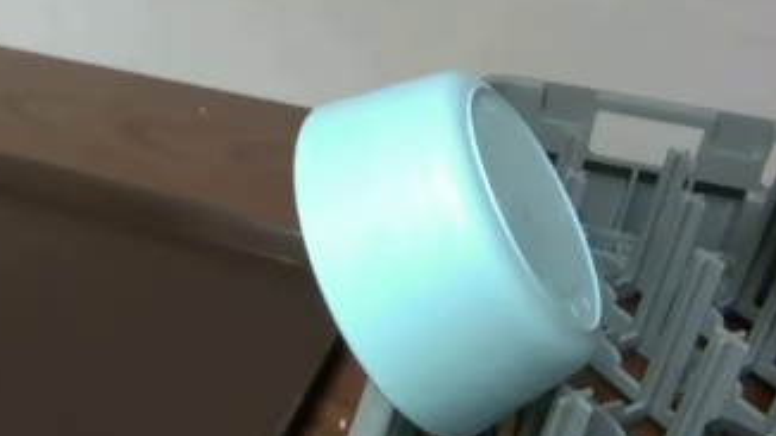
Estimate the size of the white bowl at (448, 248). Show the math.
Physical size ≈ 10.0 cm
Opposite edges: (369, 94), (524, 403)
Size in pixels = √((524 − 369)² + (403 − 94)²) = 346 px
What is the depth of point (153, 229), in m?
0.46
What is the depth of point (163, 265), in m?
0.43
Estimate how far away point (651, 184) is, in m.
0.46
